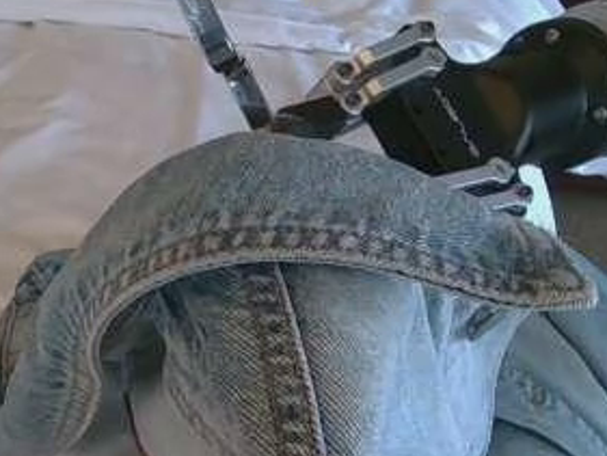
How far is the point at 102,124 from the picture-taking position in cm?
80.4

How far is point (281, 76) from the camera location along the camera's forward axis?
910mm

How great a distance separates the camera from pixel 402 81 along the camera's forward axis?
346mm

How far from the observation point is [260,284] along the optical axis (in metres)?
0.216

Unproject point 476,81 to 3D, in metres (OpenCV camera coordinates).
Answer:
(0.071, -0.060, 0.366)

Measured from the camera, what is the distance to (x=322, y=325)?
214mm

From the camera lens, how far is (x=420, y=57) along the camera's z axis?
0.350 metres

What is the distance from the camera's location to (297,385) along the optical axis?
0.671 ft

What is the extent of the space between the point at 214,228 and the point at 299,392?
4.5cm

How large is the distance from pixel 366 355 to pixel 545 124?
7.86 inches

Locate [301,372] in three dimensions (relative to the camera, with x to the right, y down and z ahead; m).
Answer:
(-0.001, 0.036, 0.207)

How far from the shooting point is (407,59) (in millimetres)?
348

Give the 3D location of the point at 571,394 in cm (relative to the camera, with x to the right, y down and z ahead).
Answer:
(18.8, 11.8, 60.0)

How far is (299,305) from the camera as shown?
0.215 meters
